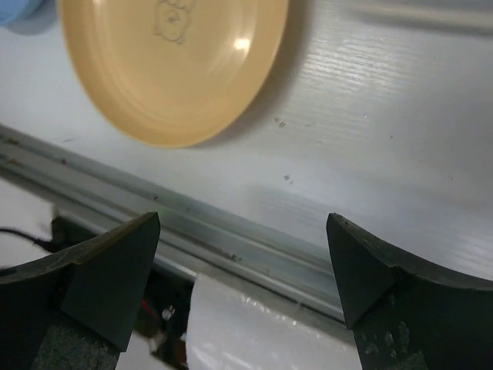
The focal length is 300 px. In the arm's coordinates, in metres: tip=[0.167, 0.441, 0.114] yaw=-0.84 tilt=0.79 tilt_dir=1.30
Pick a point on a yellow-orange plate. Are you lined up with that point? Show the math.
Yellow-orange plate: pixel (166, 62)
Spot straight below the gripper: (302, 184)
Gap right in the picture: about -0.117 m
Gap up in the picture: about 0.093 m
Picture right, in the arm's axes = (cos(yaw), sin(yaw)) = (cos(-0.84), sin(-0.84)) = (0.667, -0.745)
Picture up, in the arm's axes = (-sin(yaw), cos(yaw)) = (0.745, 0.667)
Move = gap right * picture right + gap up * picture up = -0.117 * (0.667, -0.745) + 0.093 * (0.745, 0.667) = (-0.009, 0.149) m
New position = tip + move = (0.167, 0.441) + (-0.009, 0.149) = (0.158, 0.590) m
Distance to move = sqrt((-0.009)^2 + 0.149^2) = 0.149 m
Lined up (within 0.02 m)? 0.149 >= 0.02, so no
